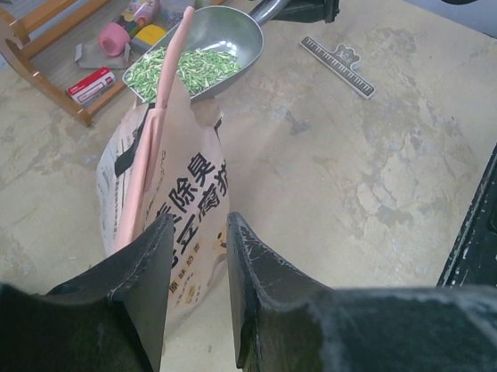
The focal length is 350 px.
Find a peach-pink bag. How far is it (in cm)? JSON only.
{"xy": [176, 176], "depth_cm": 25.2}
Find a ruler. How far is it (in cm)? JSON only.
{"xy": [341, 60], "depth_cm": 55.5}
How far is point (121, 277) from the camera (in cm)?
8.0
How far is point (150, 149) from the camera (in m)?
0.178
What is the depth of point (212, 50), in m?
0.348
